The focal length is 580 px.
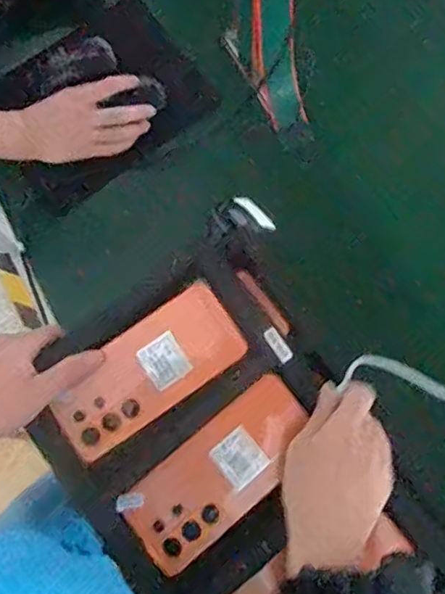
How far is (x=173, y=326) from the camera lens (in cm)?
52.9

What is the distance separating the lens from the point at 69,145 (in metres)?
0.671

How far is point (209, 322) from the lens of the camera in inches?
20.75

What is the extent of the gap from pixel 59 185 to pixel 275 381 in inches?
14.60

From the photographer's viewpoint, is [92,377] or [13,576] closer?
[13,576]

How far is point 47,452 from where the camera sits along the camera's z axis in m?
0.523

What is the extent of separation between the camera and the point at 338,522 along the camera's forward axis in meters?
0.439

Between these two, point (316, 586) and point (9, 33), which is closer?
point (316, 586)

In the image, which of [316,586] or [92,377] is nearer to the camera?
[316,586]

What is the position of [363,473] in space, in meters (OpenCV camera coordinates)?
(0.105, 0.129, 0.444)

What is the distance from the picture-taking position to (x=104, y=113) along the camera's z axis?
0.662m

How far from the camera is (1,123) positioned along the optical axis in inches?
24.81

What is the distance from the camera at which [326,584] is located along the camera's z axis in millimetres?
410

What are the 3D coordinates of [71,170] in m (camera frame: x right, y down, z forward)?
(-0.183, -0.154, 0.703)

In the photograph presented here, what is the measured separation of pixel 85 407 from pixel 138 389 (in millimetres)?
47

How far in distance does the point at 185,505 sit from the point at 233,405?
0.294 ft

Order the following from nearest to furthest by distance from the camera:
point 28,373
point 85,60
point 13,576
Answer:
point 13,576 < point 28,373 < point 85,60

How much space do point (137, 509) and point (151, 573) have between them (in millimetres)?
49

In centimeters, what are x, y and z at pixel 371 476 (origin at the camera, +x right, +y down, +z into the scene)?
(11.1, 13.1, 44.3)

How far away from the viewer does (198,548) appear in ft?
1.663

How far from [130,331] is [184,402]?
7.8cm

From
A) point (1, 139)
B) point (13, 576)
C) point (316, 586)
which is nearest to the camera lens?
point (13, 576)

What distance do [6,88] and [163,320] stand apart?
41.2 centimetres
